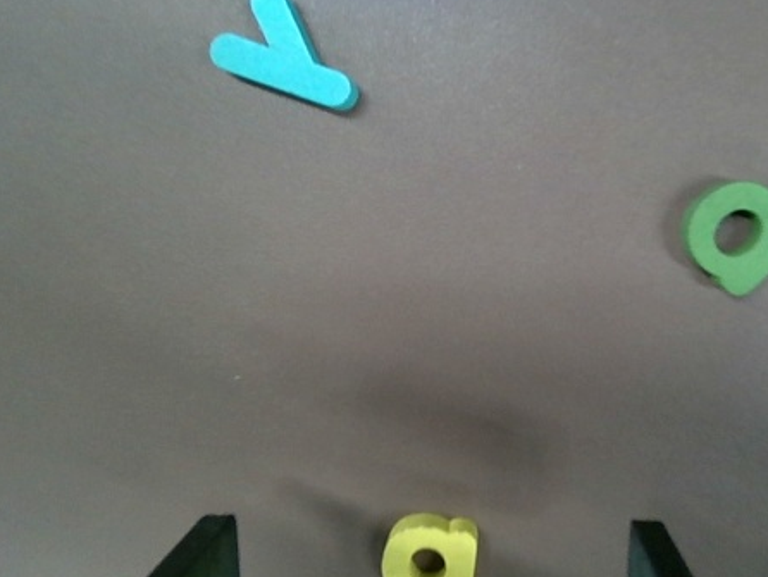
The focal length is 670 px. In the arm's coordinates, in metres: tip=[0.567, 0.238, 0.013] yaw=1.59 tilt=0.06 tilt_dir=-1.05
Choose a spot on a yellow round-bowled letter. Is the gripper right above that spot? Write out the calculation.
Yellow round-bowled letter: pixel (431, 562)
Where the gripper would land: (446, 502)
Error right in the image ≈ -0.005 m
Error up in the image ≈ -0.018 m
Image right, in the arm's axes = (cos(yaw), sin(yaw)) = (cos(1.59), sin(1.59)) = (-0.019, 1.000)
Image up, in the arm's axes = (-sin(yaw), cos(yaw)) = (-1.000, -0.019)
Move = error right × image right + error up × image up = -0.005 × (-0.019, 1.000) + (-0.018) × (-1.000, -0.019) = (0.018, -0.005) m
New position = tip + move = (0.567, 0.238) + (0.018, -0.005) = (0.585, 0.233) m
Length of the move = √(0.018² + (-0.005)²) = 0.019 m
Lined up (within 0.02 m)? 0.019 < 0.02, so yes
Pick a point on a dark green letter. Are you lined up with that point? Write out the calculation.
Dark green letter: pixel (753, 236)
Where the gripper would land: (446, 502)
Error right in the image ≈ 0.076 m
Error up in the image ≈ 0.073 m
Image right, in the arm's axes = (cos(yaw), sin(yaw)) = (cos(1.59), sin(1.59)) = (-0.019, 1.000)
Image up, in the arm's axes = (-sin(yaw), cos(yaw)) = (-1.000, -0.019)
Move = error right × image right + error up × image up = 0.076 × (-0.019, 1.000) + 0.073 × (-1.000, -0.019) = (-0.074, 0.075) m
New position = tip + move = (0.567, 0.238) + (-0.074, 0.075) = (0.493, 0.313) m
Length of the move = √((-0.074)² + 0.075²) = 0.105 m
Lined up (within 0.02 m)? 0.105 ≥ 0.02, so no
